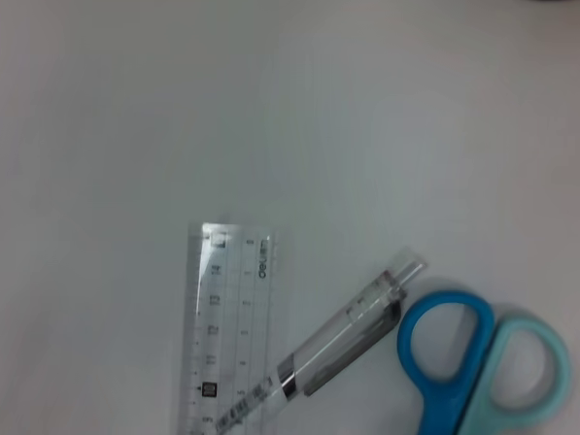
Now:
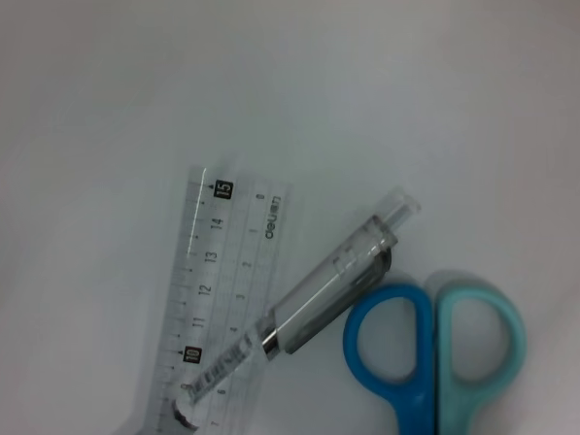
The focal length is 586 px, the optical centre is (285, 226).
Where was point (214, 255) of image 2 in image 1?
[217, 298]
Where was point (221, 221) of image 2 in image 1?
[219, 267]
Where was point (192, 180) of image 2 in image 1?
[192, 234]
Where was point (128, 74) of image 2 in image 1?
[132, 155]
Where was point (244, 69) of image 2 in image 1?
[225, 136]
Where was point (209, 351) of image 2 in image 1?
[223, 385]
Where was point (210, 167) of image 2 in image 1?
[207, 222]
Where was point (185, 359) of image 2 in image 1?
[203, 394]
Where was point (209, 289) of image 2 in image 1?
[217, 329]
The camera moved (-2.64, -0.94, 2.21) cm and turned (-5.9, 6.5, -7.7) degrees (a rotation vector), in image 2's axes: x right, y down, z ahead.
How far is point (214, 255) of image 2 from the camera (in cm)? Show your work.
In image 1: (217, 298)
Lens distortion: small
Without the rotation = (217, 298) rotated by (5.9, -6.5, 7.7) degrees = (144, 224)
Shift in x = 144 - 214 = -70 px
Pixels from centre = 144 - 285 = -141 px
Depth = (focal length · move right - pixels from centre · move ahead) / shift = (586 · (-2.64) - (-141) · 2.21) / (-70) = (-1547.04 - (-311.61)) / (-70) = -1235.43 / (-70) = 17.6 cm
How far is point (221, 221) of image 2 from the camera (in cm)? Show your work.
In image 1: (219, 267)
Lens distortion: small
Without the rotation = (219, 267) rotated by (5.9, -6.5, 7.7) degrees = (150, 193)
Shift in x = 150 - 221 = -71 px
Pixels from centre = 150 - 285 = -135 px
Depth = (focal length · move right - pixels from centre · move ahead) / shift = (586 · (-2.64) - (-135) · 2.21) / (-71) = (-1547.04 - (-298.35)) / (-71) = -1248.69 / (-71) = 17.6 cm
